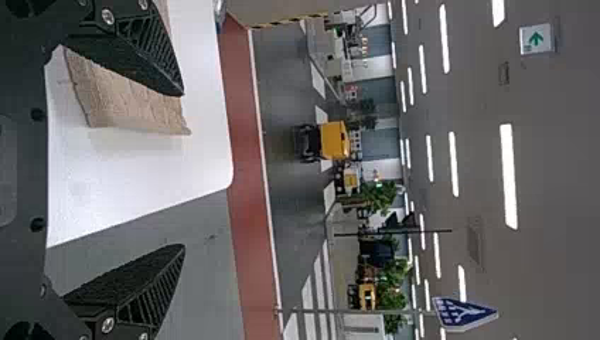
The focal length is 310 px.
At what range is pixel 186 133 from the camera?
0.429 m

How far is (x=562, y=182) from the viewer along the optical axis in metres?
2.663

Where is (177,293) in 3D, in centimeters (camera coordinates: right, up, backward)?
(-68.2, -67.1, -163.8)

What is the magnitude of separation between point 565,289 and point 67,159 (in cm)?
376.8

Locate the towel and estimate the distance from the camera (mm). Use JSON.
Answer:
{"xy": [128, 102], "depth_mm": 326}

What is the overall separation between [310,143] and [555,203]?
10.336ft

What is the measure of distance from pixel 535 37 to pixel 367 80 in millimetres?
10863

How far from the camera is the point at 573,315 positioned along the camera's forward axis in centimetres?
269.9

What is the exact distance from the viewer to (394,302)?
9.857 m

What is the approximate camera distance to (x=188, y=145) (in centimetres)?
45.2

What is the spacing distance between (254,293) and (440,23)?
20.299ft

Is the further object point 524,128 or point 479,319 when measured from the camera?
point 524,128

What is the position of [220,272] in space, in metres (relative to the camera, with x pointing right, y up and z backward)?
(-0.574, -0.705, -2.079)

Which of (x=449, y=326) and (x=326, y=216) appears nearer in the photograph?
(x=449, y=326)

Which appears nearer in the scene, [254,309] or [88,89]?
[88,89]

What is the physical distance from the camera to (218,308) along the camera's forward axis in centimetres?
201.9

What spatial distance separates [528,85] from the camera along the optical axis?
10.023ft

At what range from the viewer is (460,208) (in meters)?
5.873
